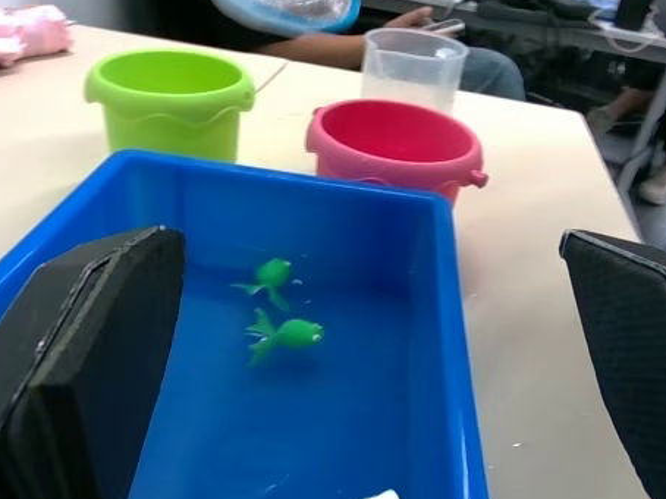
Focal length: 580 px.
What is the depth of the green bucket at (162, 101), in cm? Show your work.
Physical size ≈ 10.4 cm
Opposite edges: (86, 94), (244, 110)
Apparent size = sqrt((244 - 86)^2 + (110 - 94)^2) = 159 px
Distance = focal length * physical size / apparent size = 580 * 10.4 / 159 = 37.9 cm
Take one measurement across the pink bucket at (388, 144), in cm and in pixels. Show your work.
Physical size ≈ 10.9 cm
Opposite edges: (308, 128), (482, 164)
Apparent size = sqrt((482 - 308)^2 + (164 - 128)^2) = 178 px
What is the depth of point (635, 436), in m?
0.077
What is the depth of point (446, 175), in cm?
33.6
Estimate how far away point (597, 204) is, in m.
0.510
